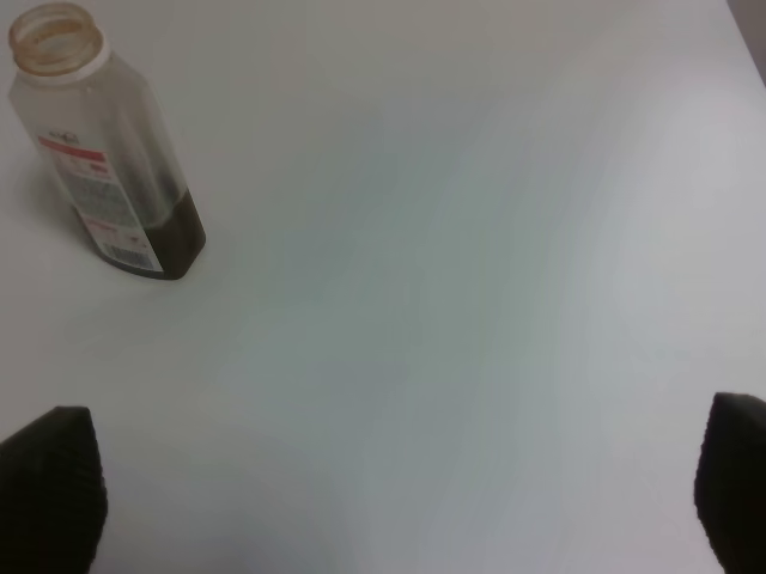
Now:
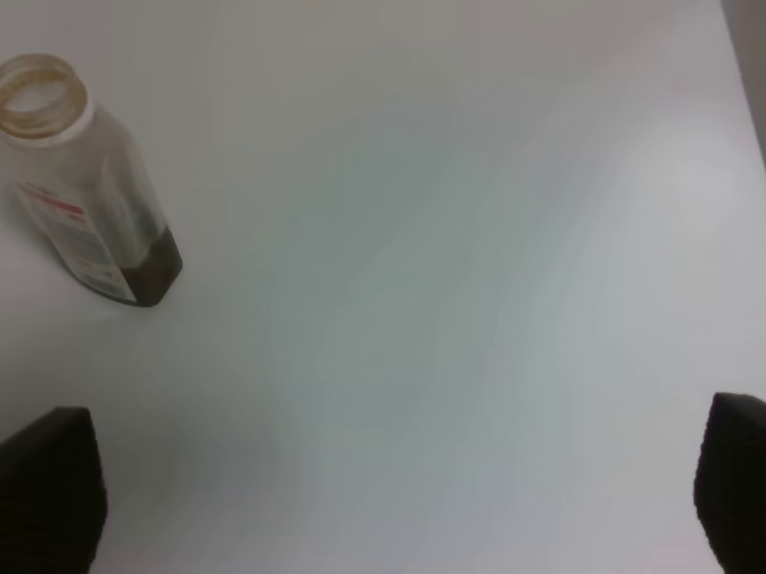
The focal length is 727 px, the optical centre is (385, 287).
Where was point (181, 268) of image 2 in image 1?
[204, 242]
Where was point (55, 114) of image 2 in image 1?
[73, 51]
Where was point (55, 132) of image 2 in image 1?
[73, 68]
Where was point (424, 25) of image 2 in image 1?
[423, 25]
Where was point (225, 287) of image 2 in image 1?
[248, 257]
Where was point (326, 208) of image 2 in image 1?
[341, 183]
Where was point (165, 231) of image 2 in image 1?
[186, 194]
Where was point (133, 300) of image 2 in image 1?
[159, 271]
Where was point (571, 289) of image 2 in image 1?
[593, 236]
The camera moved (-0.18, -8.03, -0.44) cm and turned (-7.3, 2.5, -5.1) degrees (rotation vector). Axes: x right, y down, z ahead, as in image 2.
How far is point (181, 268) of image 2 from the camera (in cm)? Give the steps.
In image 1: (204, 242)
Lens distortion: small
Without the rotation = (204, 242) rotated by (7.3, -2.5, 5.1) degrees = (175, 129)
Shift in y = 129 - 268 = -139 px
Pixels from centre = 129 - 287 = -158 px
Depth = (focal length * move down - pixels from centre * move ahead) / shift = (727 * (-8.03) - (-158) * (-0.44)) / (-139) = (-5837.81 - 69.52) / (-139) = -5907.33 / (-139) = 42.5 cm
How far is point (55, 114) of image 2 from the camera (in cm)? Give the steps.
In image 1: (73, 51)
Lens distortion: small
Without the rotation = (73, 51) rotated by (7.3, -2.5, 5.1) degrees = (45, -93)
Shift in y = -93 - 114 = -207 px
Pixels from centre = -93 - 287 = -380 px
Depth = (focal length * move down - pixels from centre * move ahead) / shift = (727 * (-8.03) - (-380) * (-0.44)) / (-207) = (-5837.81 - 167.2) / (-207) = -6005.01 / (-207) = 29.0 cm
